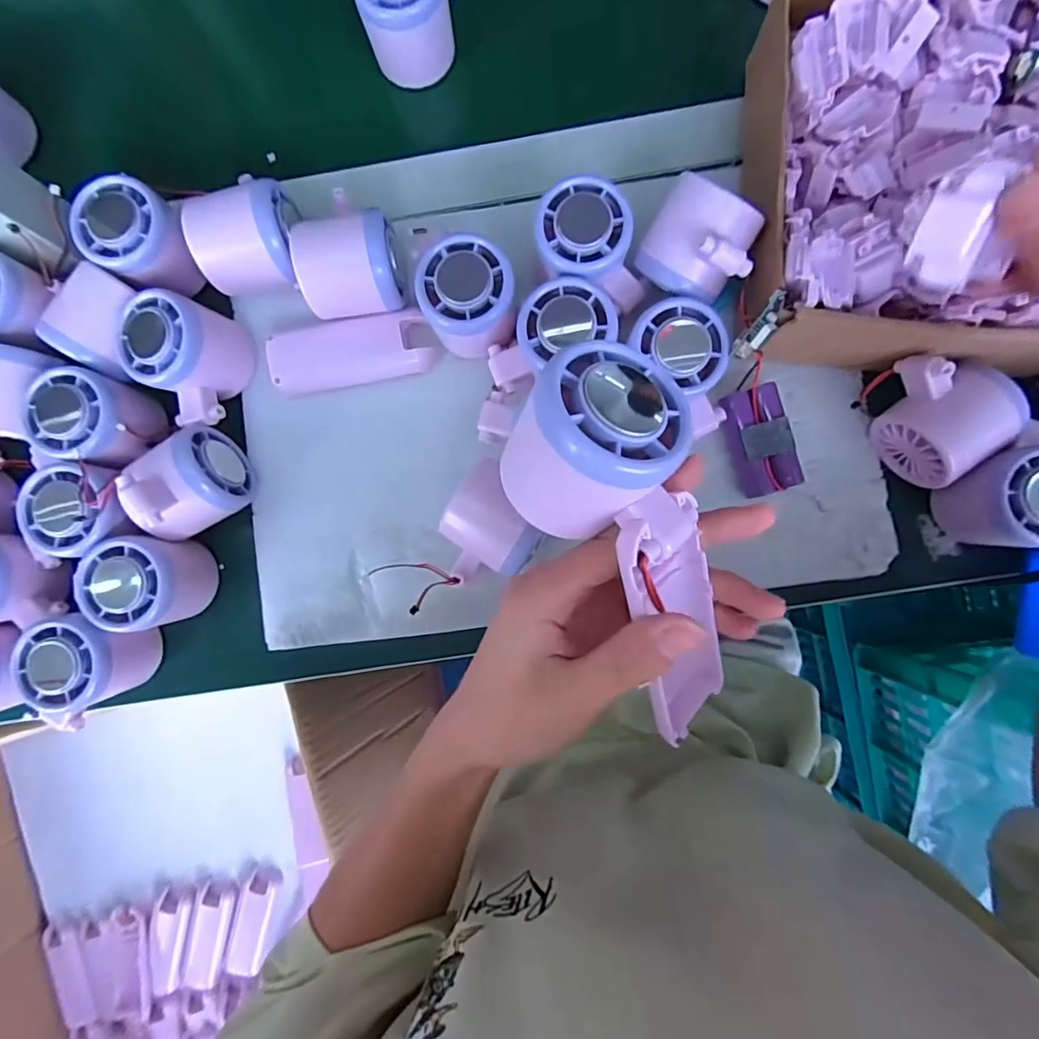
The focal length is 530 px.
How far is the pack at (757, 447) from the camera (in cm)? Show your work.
Edges: (745, 389), (774, 494)
Actual size: about 6.8 cm
Size in the image = sqrt((774 - 745)^2 + (494 - 389)^2) = 109 px
Distance = focal length * actual size / size in the image = 530 * 6.8 / 109 = 33.1 cm
